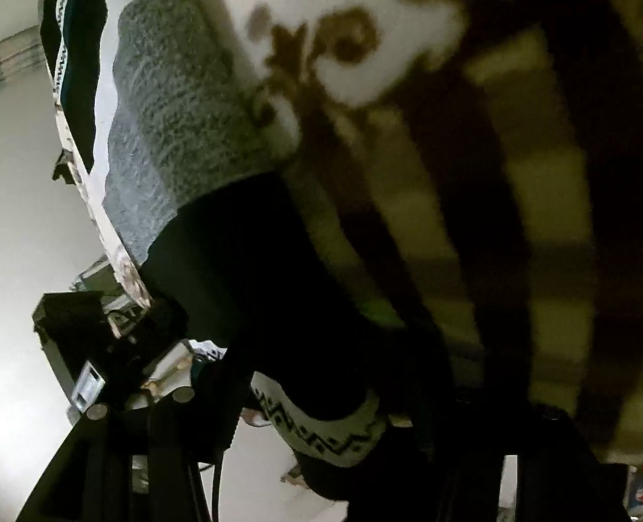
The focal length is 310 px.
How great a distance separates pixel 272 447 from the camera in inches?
80.95

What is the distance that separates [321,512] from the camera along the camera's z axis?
80.96 inches

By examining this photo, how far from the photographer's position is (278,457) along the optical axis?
6.751ft

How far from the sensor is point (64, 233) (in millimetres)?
1442

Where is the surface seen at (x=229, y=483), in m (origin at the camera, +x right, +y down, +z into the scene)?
(-0.674, 1.576, 1.789)

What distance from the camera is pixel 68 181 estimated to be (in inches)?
54.45

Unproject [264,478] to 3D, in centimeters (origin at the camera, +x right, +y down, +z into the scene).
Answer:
(-44.7, 161.8, 194.5)

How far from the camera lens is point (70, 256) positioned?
1459mm

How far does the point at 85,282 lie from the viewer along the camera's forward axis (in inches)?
49.72

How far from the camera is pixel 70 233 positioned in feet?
4.819

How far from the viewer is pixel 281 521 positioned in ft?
6.213
